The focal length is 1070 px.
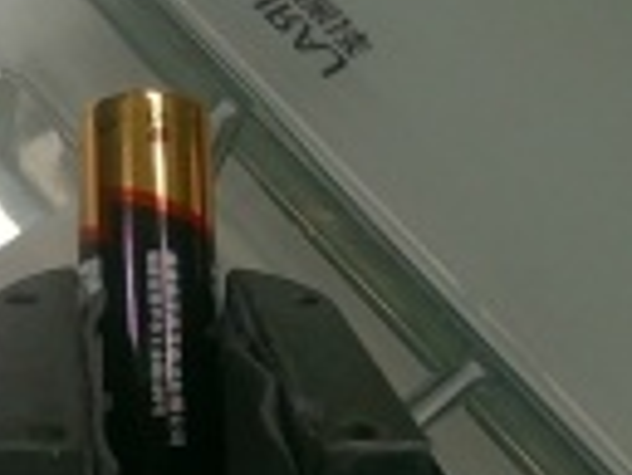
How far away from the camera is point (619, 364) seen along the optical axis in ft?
0.656

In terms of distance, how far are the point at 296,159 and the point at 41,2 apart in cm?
5.9

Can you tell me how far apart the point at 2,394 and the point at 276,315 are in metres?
0.027

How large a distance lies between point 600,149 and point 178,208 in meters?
0.139

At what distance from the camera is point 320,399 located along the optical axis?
8.1 cm

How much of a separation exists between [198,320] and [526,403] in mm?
62

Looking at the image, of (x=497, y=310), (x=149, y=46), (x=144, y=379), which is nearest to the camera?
(x=144, y=379)

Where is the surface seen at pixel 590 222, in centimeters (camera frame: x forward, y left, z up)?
(21.3, -4.8, 0.2)

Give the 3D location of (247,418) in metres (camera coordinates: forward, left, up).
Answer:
(0.088, 0.006, -0.015)

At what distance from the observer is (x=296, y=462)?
7.7 cm

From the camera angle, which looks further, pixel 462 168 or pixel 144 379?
pixel 462 168

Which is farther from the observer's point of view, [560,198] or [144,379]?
[560,198]

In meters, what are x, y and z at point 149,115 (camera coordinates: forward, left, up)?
(0.105, 0.017, 0.012)

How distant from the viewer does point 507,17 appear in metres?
0.227

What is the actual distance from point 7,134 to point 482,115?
0.290ft

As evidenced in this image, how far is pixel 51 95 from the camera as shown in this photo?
0.631 ft

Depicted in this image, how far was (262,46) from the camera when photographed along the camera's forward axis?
0.617 feet

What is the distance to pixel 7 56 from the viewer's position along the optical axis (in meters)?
0.189

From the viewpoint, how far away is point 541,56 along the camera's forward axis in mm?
226

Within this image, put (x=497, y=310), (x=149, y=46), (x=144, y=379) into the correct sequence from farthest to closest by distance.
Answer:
(x=497, y=310) → (x=149, y=46) → (x=144, y=379)

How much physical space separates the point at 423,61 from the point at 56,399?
144 mm

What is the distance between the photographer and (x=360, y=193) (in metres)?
0.152
